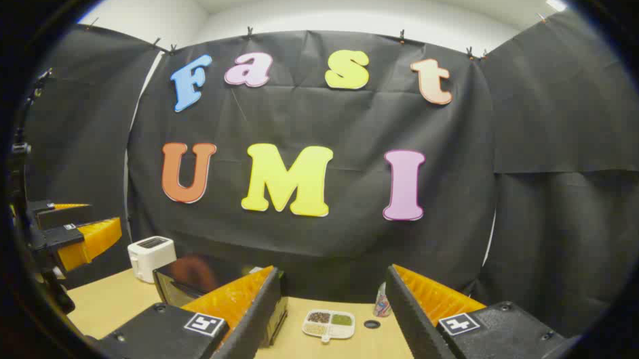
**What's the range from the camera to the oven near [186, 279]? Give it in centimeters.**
44.8 centimeters

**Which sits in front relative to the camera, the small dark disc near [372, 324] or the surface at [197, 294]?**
the surface at [197, 294]

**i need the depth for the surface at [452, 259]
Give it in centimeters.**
71.6 centimeters

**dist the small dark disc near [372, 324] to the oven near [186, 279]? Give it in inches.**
23.4 inches

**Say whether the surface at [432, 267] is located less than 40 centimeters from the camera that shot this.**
no

